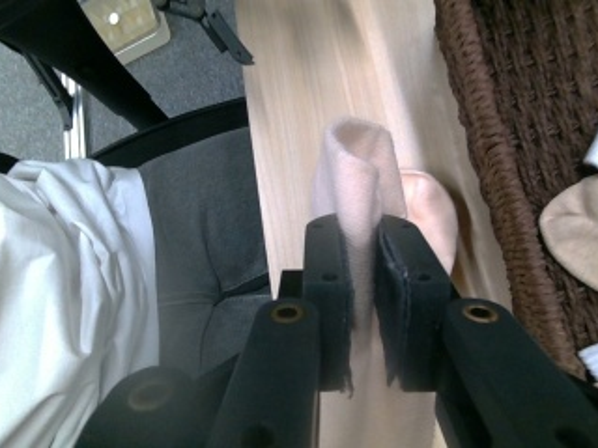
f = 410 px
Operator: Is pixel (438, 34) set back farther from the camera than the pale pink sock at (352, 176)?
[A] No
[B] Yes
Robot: B
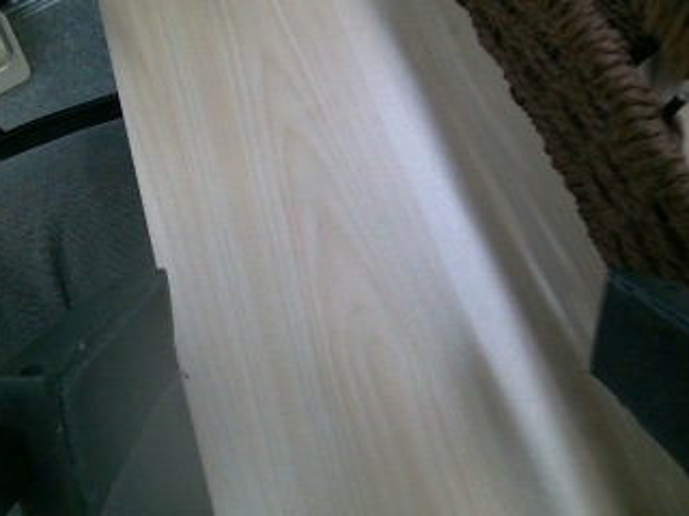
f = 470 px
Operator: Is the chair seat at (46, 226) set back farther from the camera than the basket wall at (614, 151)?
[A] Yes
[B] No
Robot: A
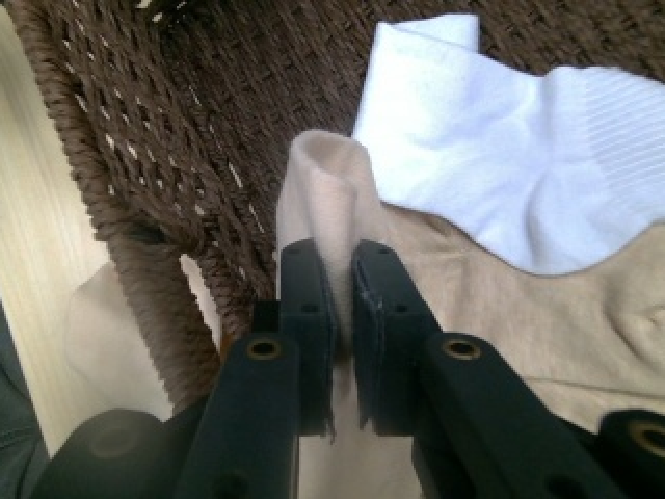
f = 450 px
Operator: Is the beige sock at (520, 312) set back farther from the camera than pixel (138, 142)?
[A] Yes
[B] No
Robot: A
